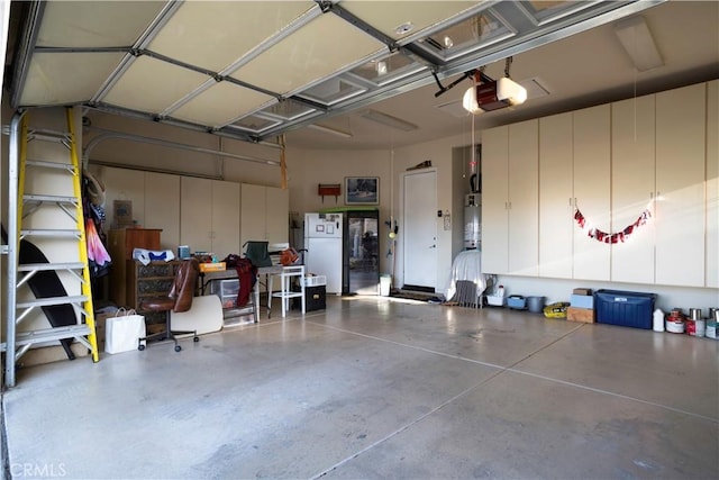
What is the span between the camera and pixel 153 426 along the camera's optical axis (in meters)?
2.37

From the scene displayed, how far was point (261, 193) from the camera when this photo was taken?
7137 millimetres

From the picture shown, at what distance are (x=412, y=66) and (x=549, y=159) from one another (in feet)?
11.9

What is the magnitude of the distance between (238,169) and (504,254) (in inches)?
202

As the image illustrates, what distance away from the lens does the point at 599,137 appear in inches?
211

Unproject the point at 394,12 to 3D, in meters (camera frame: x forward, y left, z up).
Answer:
(2.29, -0.22, 1.38)

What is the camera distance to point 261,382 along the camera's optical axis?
309 cm

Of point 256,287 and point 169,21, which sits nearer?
point 169,21

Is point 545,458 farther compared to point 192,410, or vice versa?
point 192,410

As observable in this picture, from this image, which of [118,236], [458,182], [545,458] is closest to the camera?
[545,458]

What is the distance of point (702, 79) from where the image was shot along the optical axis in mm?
4879

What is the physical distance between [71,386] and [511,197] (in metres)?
6.11

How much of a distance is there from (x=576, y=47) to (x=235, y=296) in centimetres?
507

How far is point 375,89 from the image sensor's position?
362 centimetres

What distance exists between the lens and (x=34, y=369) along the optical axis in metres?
3.38

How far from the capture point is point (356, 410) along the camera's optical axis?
102 inches

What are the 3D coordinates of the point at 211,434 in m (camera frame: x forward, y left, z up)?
(2.28, 0.89, -1.17)

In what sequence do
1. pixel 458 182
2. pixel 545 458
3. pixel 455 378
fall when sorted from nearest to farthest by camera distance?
1. pixel 545 458
2. pixel 455 378
3. pixel 458 182

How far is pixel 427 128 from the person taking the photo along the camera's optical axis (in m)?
6.97

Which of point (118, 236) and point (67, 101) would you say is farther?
point (118, 236)

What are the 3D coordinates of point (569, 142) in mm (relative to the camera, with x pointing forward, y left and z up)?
(5637, -3134, 1462)

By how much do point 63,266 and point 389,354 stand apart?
3175mm

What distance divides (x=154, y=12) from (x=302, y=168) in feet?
20.9
